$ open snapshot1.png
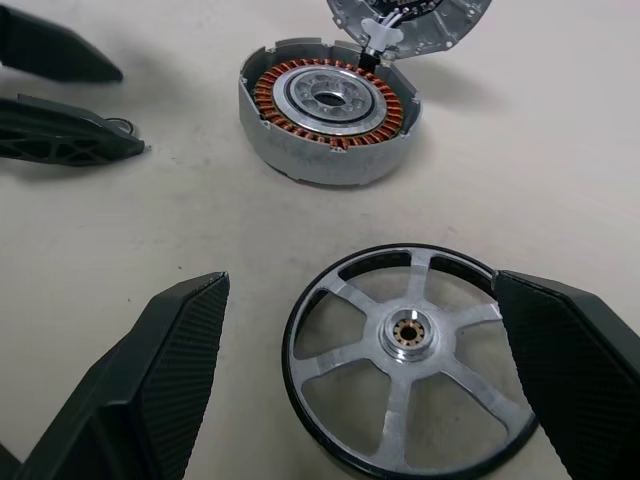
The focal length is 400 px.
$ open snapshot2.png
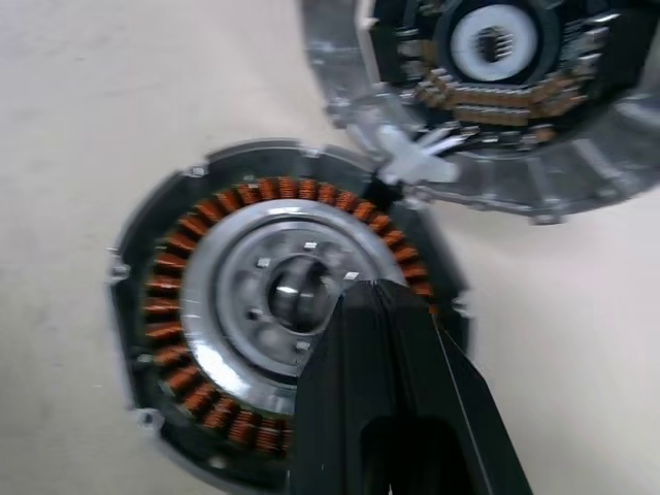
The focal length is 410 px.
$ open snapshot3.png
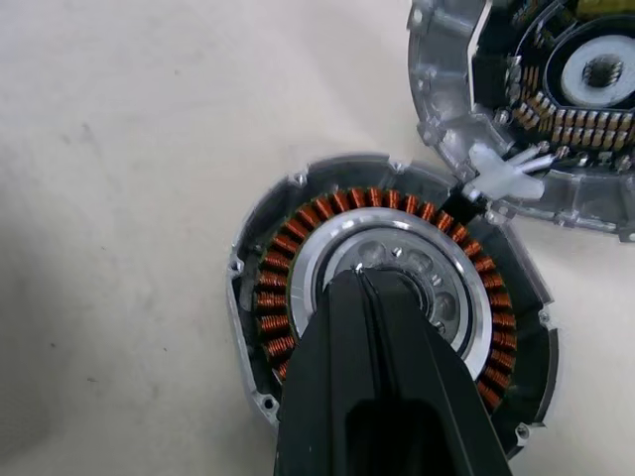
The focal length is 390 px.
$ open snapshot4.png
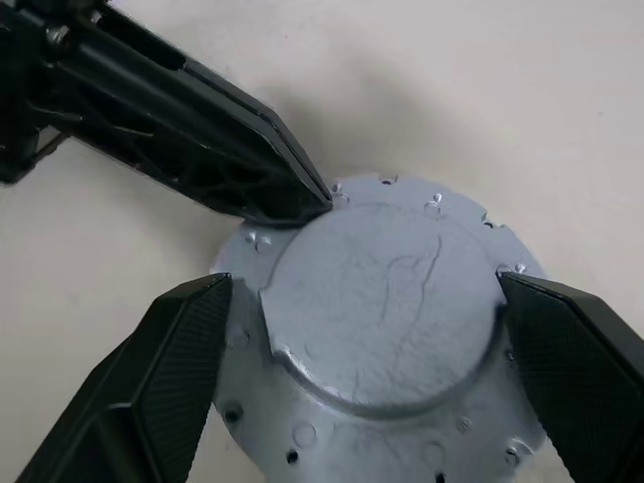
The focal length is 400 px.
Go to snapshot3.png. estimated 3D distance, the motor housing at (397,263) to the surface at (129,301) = 8.2 cm
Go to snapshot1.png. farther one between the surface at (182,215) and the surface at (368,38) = the surface at (368,38)
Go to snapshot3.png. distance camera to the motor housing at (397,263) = 11.7 cm
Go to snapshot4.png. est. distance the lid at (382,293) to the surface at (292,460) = 4.0 cm
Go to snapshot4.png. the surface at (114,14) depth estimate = 8.9 cm
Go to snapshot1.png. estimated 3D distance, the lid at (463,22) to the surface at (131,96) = 18.1 cm
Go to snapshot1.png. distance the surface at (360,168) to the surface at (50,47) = 17.2 cm
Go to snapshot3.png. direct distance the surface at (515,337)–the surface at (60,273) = 13.9 cm
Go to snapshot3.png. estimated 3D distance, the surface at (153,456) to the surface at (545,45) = 14.6 cm
